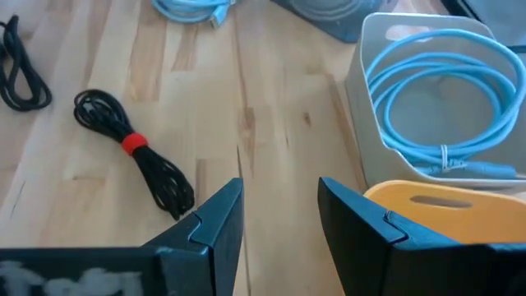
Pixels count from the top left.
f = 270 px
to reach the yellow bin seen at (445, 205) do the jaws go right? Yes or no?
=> yes
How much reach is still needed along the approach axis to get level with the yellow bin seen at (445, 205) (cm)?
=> 8.7 cm
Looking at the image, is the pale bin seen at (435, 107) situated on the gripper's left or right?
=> right
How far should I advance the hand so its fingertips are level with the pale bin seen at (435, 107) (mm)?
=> 226 mm
